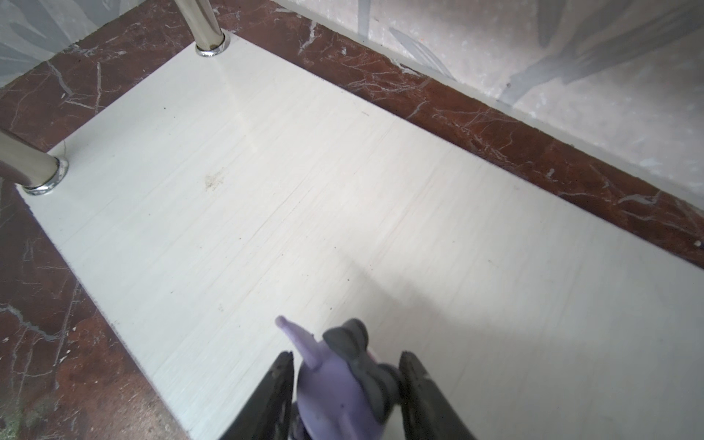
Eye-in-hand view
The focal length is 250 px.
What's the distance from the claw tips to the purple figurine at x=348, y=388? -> approximately 1.8 centimeters
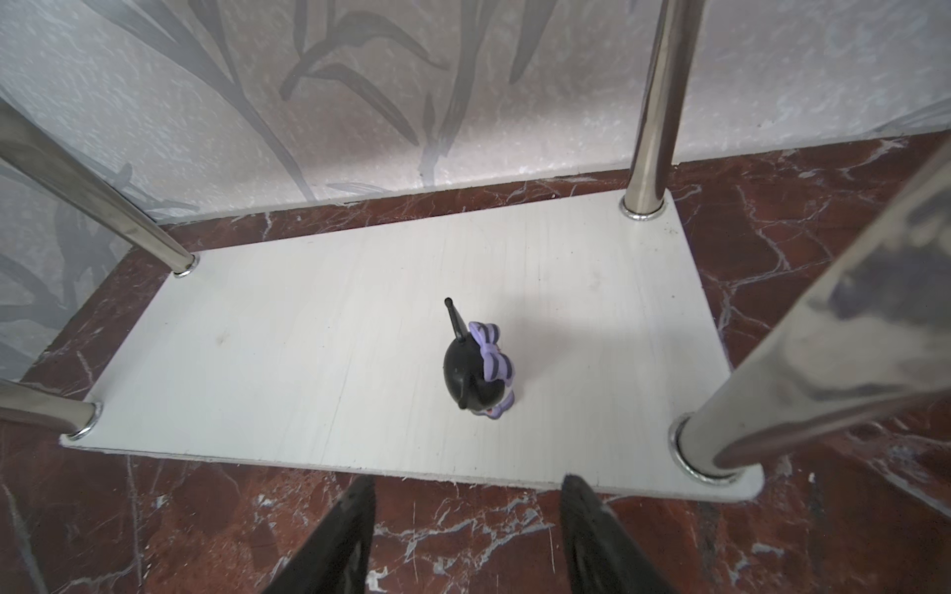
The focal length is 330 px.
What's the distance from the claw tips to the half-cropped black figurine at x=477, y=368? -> approximately 6.7 centimeters
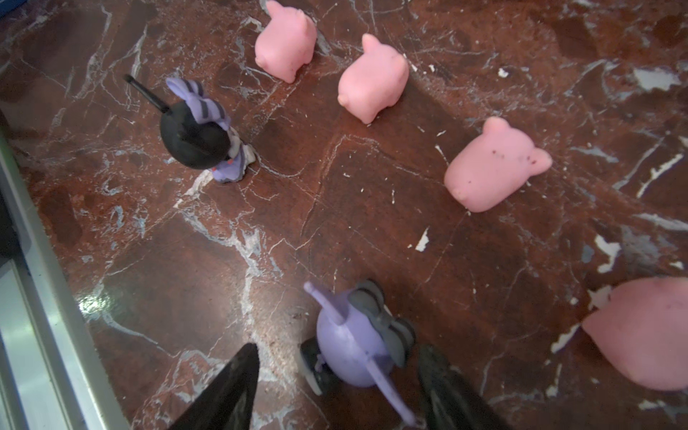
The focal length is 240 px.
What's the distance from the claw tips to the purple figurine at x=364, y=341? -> approximately 1.4 centimeters
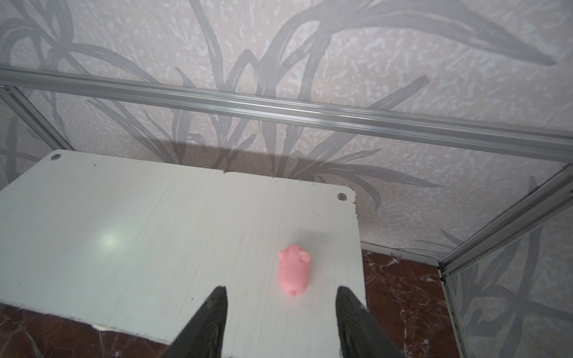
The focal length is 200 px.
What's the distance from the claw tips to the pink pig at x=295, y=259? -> approximately 10.6 centimeters
